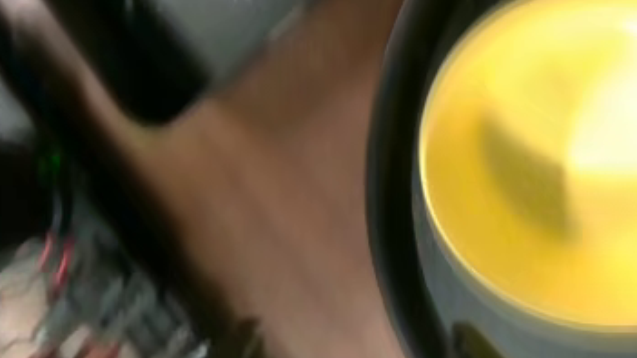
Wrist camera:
Prompt: How far should you strafe to line up with the yellow bowl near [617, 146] in inches? Roughly is fine.
Response: right: 4

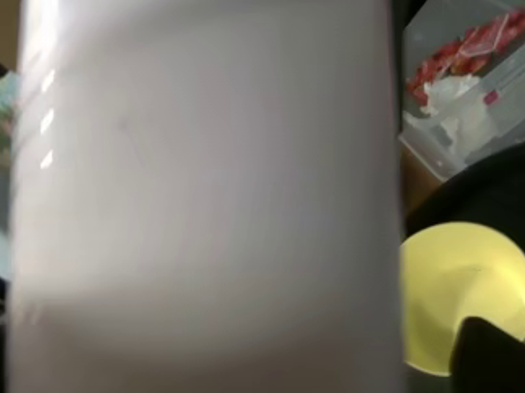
Prompt: How far should you strafe to line up with the yellow bowl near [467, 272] in inches? Roughly is fine.
Response: right: 8

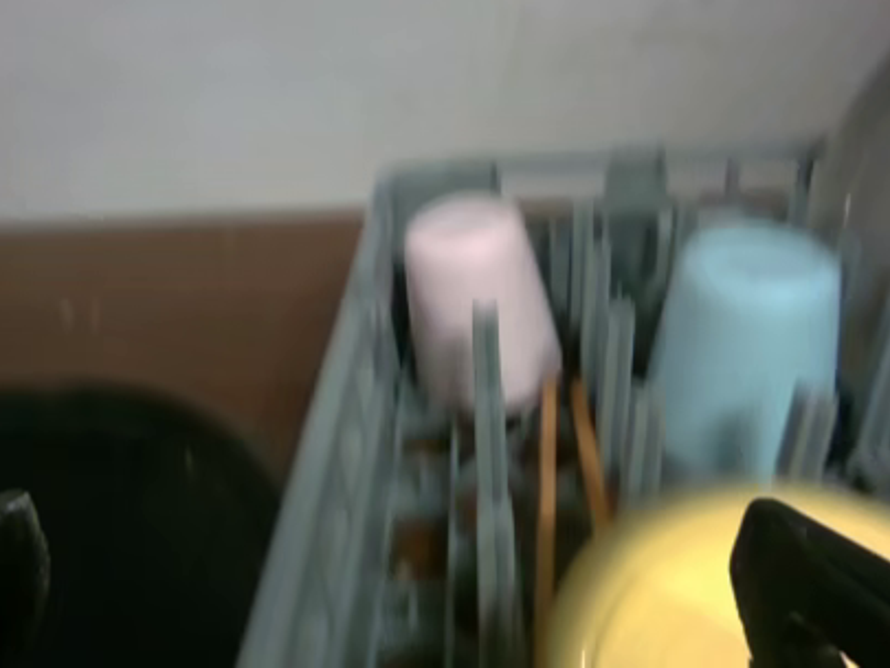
Prompt: How far should you strafe to line up with the yellow bowl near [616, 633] in inches? Roughly is fine.
Response: right: 2

